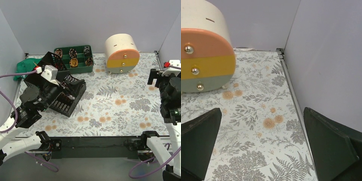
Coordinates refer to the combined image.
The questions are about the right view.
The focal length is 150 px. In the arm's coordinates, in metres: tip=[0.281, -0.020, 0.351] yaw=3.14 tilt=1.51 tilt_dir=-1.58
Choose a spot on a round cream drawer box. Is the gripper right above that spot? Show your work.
Round cream drawer box: pixel (190, 45)
Going straight down, the gripper lands at: (246, 168)
Offset right in the picture ~ -0.158 m
Offset up in the picture ~ 0.223 m
Picture right, in the arm's axes = (cos(yaw), sin(yaw)) = (cos(3.14), sin(3.14)) = (-1.000, 0.002)
Picture up, in the arm's axes = (-sin(yaw), cos(yaw)) = (-0.002, -1.000)
Move = offset right * picture right + offset up * picture up = -0.158 * (-1.000, 0.002) + 0.223 * (-0.002, -1.000) = (0.158, -0.223) m
Target = tip + move = (0.281, -0.020) + (0.158, -0.223) = (0.439, -0.243) m
Length of the move = sqrt(0.158**2 + (-0.223)**2) = 0.273 m
Lined up (within 0.02 m)? 0.273 >= 0.02, so no
